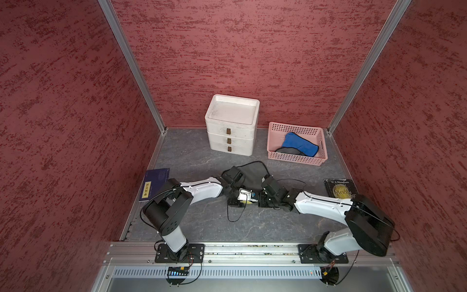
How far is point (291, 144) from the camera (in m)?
1.142
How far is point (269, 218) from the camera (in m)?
0.852
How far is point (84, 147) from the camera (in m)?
0.639
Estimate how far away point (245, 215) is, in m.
0.862
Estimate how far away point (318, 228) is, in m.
0.828
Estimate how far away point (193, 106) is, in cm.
112.8
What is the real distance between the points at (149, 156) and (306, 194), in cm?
95.1
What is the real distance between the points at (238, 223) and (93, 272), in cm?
59.4
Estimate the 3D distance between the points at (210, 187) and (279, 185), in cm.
27.2
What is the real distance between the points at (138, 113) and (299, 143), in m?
0.992
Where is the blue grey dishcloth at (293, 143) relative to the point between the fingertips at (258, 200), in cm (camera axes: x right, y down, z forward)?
25.6, -28.4, 26.1
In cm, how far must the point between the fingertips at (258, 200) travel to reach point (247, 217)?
9.9
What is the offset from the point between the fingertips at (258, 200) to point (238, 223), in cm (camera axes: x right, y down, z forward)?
-9.9, 10.1, -4.1
